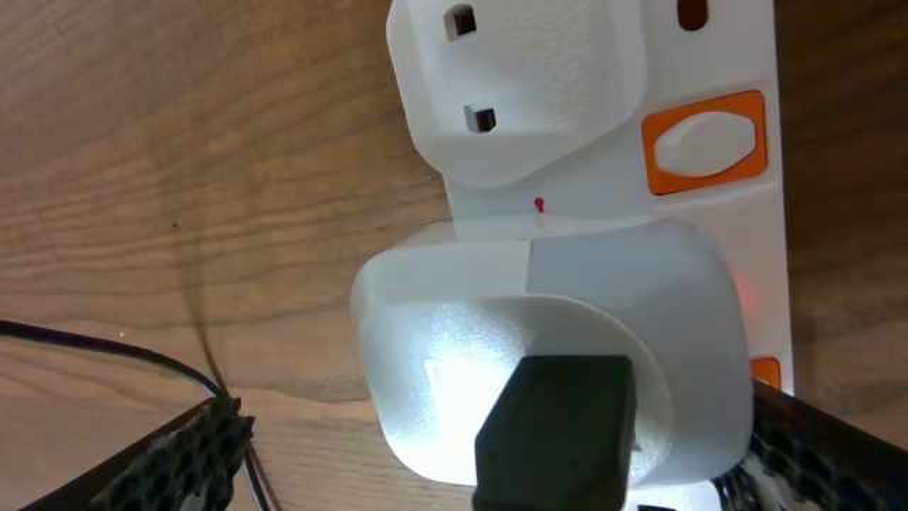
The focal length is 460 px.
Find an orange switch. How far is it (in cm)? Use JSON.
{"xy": [705, 142], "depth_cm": 8.3}
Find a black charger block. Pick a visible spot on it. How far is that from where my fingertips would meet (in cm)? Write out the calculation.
Where the fingertips would meet: at (448, 422), depth ≈ 9.5 cm
Black charger block: at (552, 435), depth ≈ 5.4 cm
Ahead = object depth - fingertip depth = 5.4 - 9.5 = -4.1 cm
Right of the fingertips ≈ 1.2 cm
Down from the fingertips ≈ -1.3 cm
Straight-line distance = sqrt(ahead^2 + right^2 + down^2) = sqrt((-4.1)^2 + 1.2^2 + (-1.3)^2) = 4.5 cm
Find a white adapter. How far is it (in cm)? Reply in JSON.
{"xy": [546, 341], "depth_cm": 7.0}
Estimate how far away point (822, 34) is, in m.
0.090
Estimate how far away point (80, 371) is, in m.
0.249
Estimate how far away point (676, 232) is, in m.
0.074
